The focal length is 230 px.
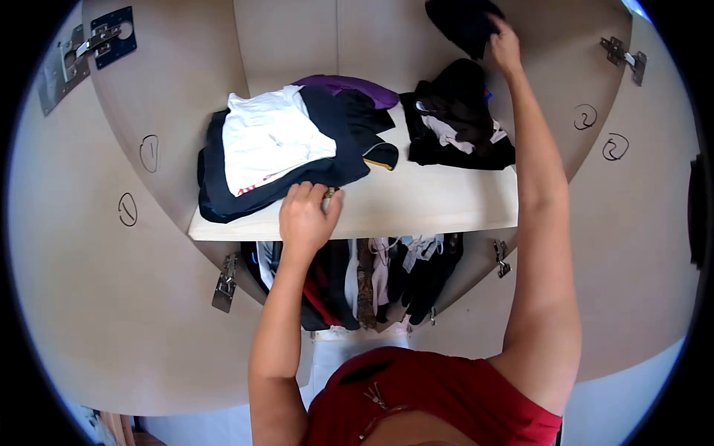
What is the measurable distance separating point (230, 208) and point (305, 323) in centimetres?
77.9

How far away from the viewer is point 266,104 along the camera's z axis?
0.46m

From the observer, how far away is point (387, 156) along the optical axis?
19.31 inches

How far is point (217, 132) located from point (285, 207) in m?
0.28

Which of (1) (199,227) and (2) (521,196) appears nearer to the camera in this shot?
(2) (521,196)

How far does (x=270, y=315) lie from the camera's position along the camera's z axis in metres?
0.31

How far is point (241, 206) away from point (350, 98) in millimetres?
389

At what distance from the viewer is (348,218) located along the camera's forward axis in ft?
1.30

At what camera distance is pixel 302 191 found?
0.36 meters

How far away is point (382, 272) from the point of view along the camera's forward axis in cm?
71.0

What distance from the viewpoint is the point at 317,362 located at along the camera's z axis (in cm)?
144.8

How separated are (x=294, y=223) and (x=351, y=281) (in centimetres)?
43.0

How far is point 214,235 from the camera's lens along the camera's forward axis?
0.37 metres

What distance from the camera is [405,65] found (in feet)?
2.15

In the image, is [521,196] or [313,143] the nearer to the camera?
[521,196]

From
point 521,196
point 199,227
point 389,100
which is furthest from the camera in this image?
point 389,100

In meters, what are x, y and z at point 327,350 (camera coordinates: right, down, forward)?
(-0.235, 1.071, 1.511)

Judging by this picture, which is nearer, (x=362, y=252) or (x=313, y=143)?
(x=313, y=143)

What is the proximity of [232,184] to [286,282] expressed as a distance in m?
0.20

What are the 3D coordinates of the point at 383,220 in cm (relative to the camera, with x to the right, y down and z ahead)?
(4.3, 1.6, 39.1)

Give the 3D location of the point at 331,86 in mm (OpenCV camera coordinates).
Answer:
(-77, -361, 590)

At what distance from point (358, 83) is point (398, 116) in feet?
0.56

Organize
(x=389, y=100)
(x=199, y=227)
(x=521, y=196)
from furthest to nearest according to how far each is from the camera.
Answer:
(x=389, y=100) → (x=199, y=227) → (x=521, y=196)
